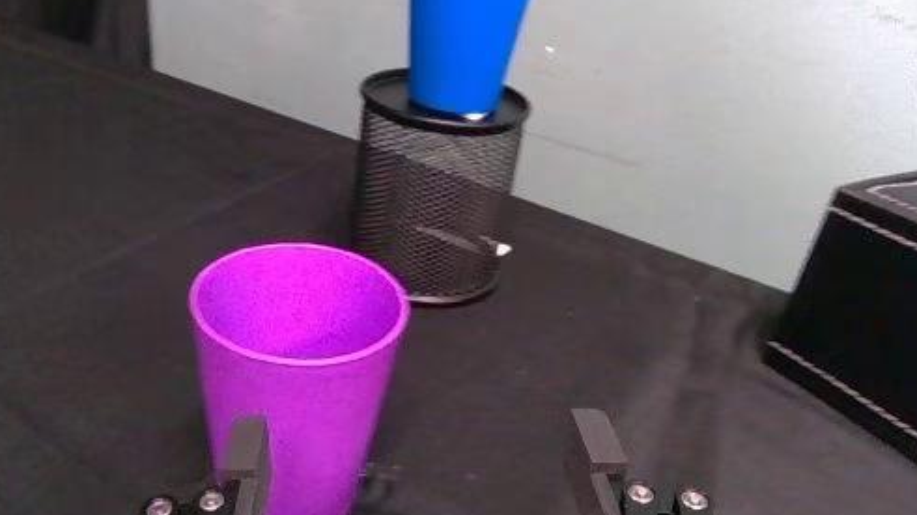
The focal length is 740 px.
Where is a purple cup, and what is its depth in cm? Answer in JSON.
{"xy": [297, 321], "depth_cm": 25.5}
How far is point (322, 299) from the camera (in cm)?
25.1
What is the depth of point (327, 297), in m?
0.25
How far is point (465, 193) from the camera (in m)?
0.35
